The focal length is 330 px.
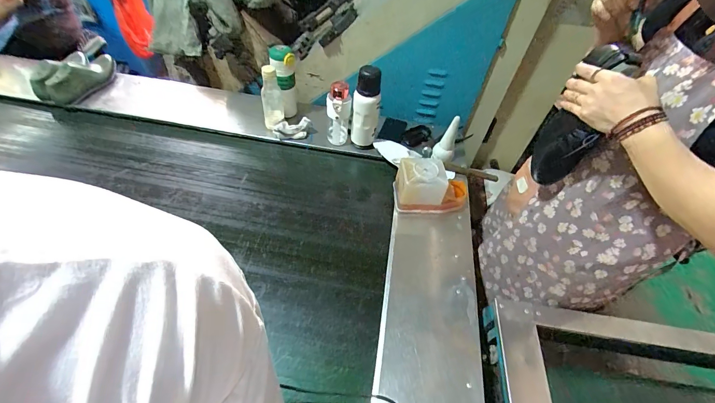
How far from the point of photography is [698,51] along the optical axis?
51.3 cm

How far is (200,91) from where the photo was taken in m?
1.203

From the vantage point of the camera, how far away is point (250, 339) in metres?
0.193

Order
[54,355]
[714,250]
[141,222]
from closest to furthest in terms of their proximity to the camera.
[54,355], [141,222], [714,250]

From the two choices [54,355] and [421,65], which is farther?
[421,65]

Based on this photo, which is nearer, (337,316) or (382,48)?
(337,316)

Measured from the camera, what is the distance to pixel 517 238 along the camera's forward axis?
794 millimetres

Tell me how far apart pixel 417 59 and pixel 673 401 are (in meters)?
1.089

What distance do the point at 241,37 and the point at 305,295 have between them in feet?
3.443

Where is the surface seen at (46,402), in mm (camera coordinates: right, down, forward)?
(-130, 84, 137)

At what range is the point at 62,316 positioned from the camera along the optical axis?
13.8 centimetres

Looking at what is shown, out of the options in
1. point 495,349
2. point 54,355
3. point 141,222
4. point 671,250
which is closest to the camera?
point 54,355

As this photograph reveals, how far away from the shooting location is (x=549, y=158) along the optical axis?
652mm

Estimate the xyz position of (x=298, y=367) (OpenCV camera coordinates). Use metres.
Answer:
(-0.119, 0.334, 0.664)

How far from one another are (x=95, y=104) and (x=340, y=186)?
0.840m

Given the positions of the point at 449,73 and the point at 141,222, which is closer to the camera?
the point at 141,222

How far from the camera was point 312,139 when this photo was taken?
41.78 inches

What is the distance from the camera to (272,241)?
849mm

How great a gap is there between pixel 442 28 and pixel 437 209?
1.885 ft

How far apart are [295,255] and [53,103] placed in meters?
0.947

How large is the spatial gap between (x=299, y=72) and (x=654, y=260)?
1159mm

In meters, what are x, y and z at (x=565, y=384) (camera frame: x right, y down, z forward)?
(0.488, 0.428, 0.776)

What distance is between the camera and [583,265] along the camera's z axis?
67.3 cm
